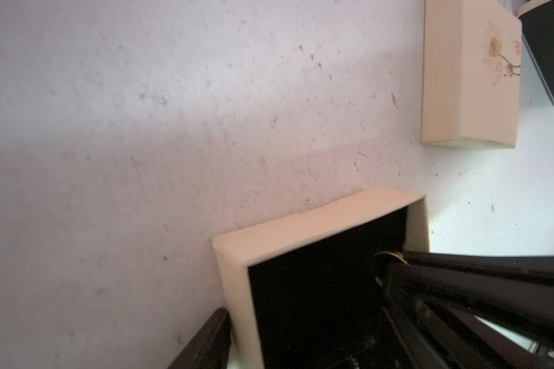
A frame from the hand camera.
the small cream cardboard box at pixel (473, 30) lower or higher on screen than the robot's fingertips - Higher.
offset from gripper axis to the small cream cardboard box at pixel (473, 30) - 99 mm right and 95 mm up.
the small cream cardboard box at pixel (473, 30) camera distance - 145 mm.
